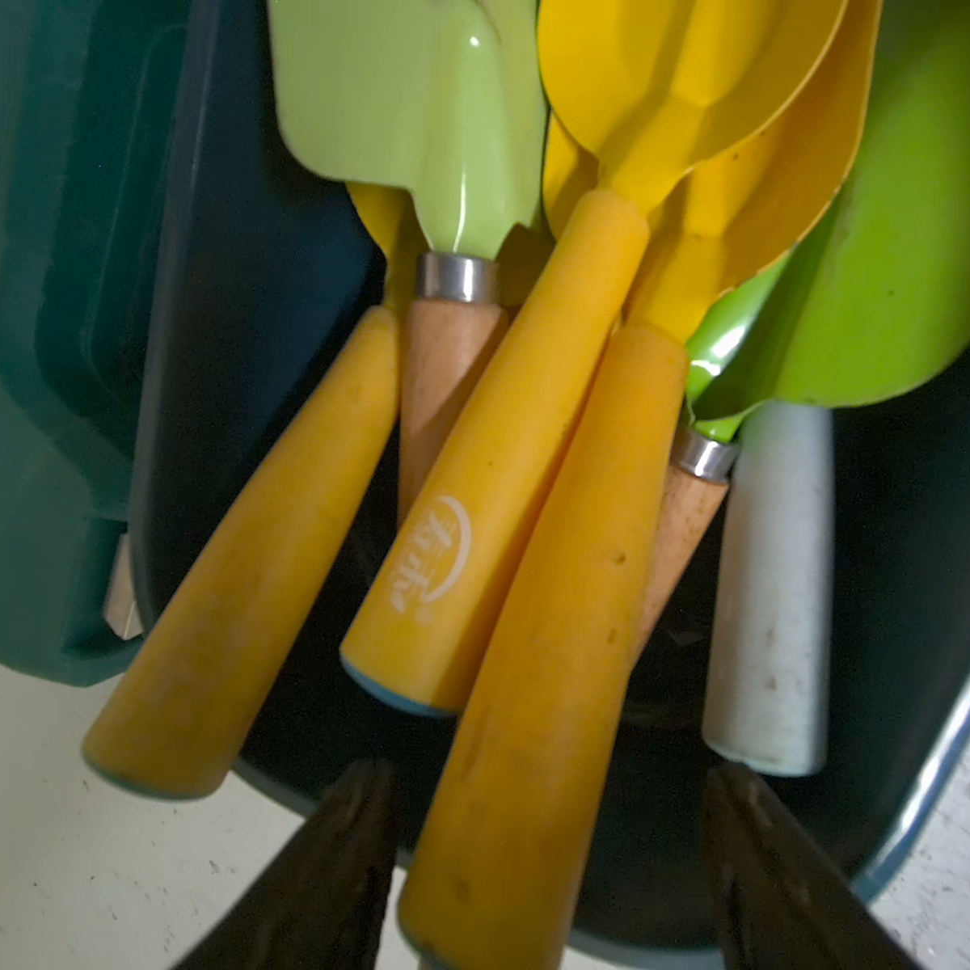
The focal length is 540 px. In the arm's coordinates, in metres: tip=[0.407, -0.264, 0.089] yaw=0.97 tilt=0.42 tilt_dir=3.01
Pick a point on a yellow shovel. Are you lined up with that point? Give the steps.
Yellow shovel: at (668, 78)
Where the gripper would land: (551, 789)
Offset right in the image ≈ 0.019 m
Offset up in the image ≈ 0.132 m
Image right, in the arm's axes = (cos(yaw), sin(yaw)) = (cos(0.97), sin(0.97)) = (0.565, 0.825)
Image up, in the arm's axes = (-sin(yaw), cos(yaw)) = (-0.825, 0.565)
Move = offset right × image right + offset up × image up = 0.019 × (0.565, 0.825) + 0.132 × (-0.825, 0.565) = (-0.098, 0.090) m
New position = tip + move = (0.407, -0.264) + (-0.098, 0.090) = (0.309, -0.174) m
Length of the move = √((-0.098)² + 0.090²) = 0.133 m
Lined up (within 0.02 m)? 0.133 ≥ 0.02, so no
